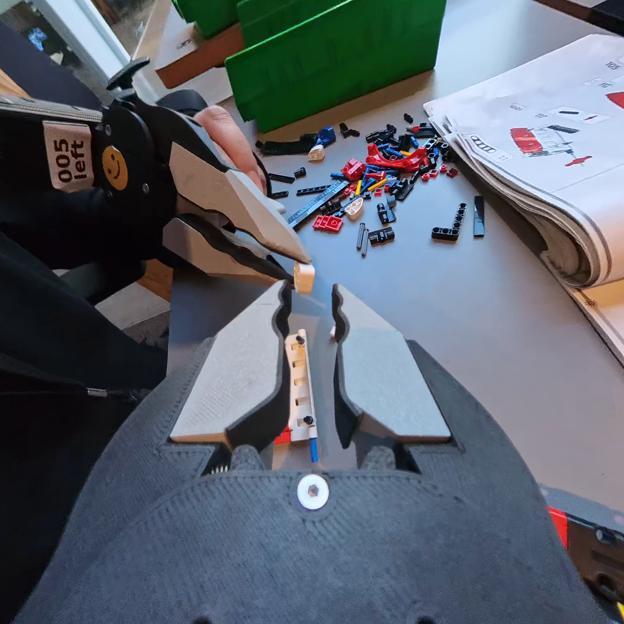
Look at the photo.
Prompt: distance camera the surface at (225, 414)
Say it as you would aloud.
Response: three inches

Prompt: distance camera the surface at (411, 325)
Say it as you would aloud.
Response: nine inches

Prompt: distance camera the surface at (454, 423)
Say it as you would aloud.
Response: three inches

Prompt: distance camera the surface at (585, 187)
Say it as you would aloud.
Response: seven inches

